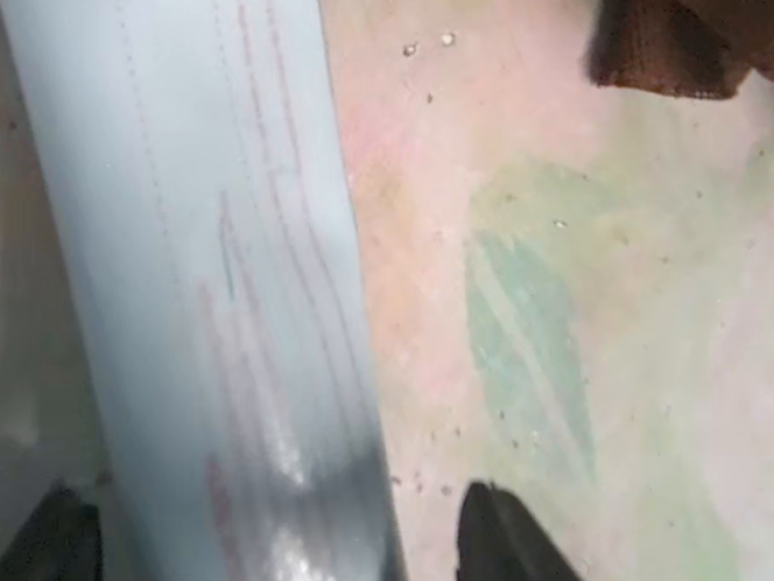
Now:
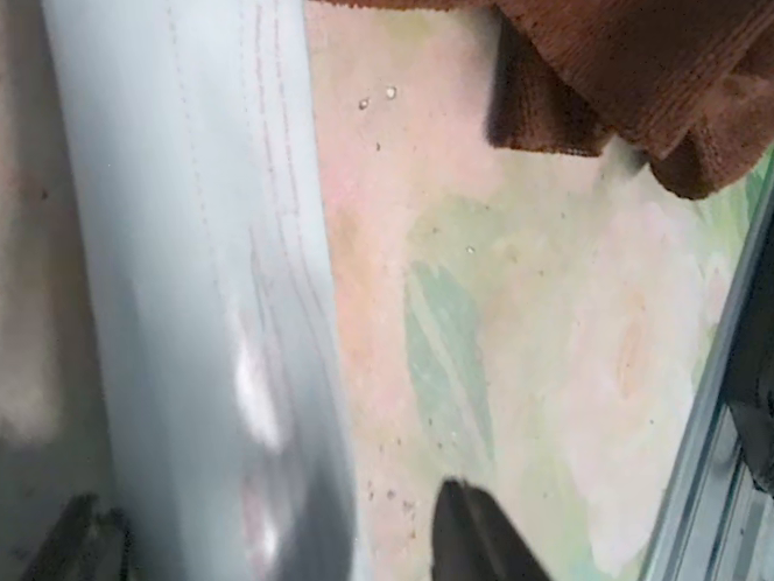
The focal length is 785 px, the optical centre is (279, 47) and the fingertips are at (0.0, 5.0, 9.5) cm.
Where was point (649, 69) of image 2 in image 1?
out of view
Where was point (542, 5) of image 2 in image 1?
out of view
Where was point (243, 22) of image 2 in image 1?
out of view
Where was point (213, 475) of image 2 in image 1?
[169, 430]
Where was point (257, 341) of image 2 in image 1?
[222, 310]
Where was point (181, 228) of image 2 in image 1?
[126, 188]
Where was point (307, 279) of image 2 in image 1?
[312, 244]
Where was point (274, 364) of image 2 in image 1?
[246, 336]
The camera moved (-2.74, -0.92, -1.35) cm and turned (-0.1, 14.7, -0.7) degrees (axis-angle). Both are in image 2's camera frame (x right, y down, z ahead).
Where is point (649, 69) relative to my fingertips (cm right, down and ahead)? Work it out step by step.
In image 1: out of view, so can't triangulate
Estimated depth ~ 15.6 cm
Right of the camera = (x - centre x) * depth / focal length = (649 - 279) * 15.6 / 785 = 7.4 cm
Down from the camera = (y - centre y) * depth / focal length = (69 - 47) * 15.6 / 785 = 0.4 cm
Offset = (right, down, depth) - fingertips = (7.4, 0.4, 15.6) - (0.0, 5.0, 9.5) = (7.4, -4.6, 6.1) cm
Between the fingers? no
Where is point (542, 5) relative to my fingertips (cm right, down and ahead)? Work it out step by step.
In image 1: out of view, so can't triangulate
Estimated depth ~ 15.4 cm
Right of the camera = (x - centre x) * depth / focal length = (542 - 279) * 15.4 / 785 = 5.2 cm
Down from the camera = (y - centre y) * depth / focal length = (5 - 47) * 15.4 / 785 = -0.8 cm
Offset = (right, down, depth) - fingertips = (5.2, -0.8, 15.4) - (0.0, 5.0, 9.5) = (5.2, -5.8, 5.9) cm
Between the fingers? no
